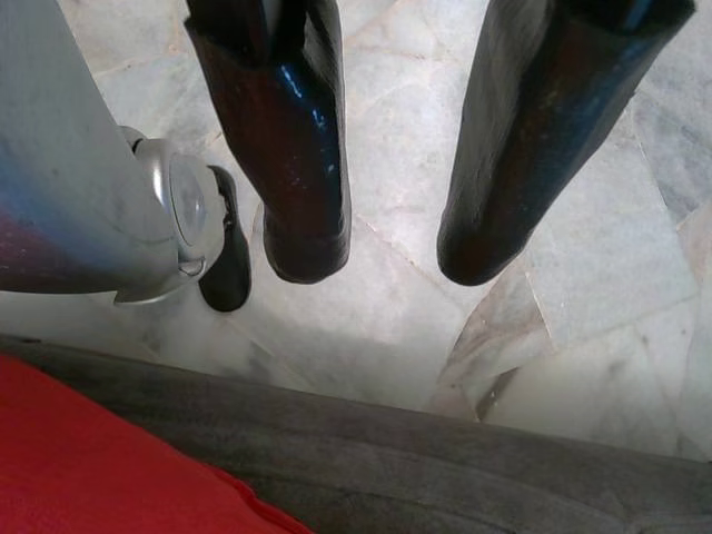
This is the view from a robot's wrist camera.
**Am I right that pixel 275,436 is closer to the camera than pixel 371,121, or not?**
Yep

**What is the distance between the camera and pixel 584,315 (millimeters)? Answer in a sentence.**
It's about 683 millimetres away.

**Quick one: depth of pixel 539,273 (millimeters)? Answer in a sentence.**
It's about 668 millimetres away.

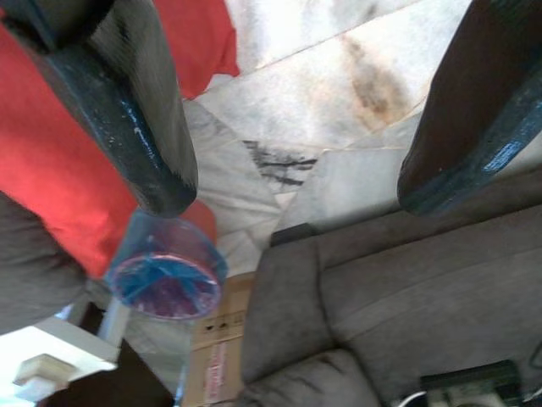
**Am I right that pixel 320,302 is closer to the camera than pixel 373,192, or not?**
Yep

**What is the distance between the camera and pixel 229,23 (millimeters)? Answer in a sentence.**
It's about 662 millimetres away.

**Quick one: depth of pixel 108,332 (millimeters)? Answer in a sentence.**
It's about 946 millimetres away.

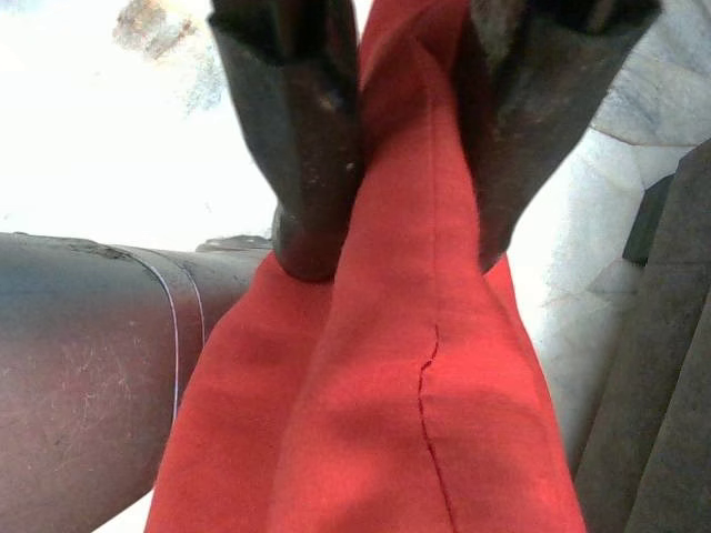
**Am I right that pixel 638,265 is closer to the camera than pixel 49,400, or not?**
Nope

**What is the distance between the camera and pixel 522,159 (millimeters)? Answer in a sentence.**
It's about 55 millimetres away.

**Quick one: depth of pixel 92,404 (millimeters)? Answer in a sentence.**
It's about 105 millimetres away.

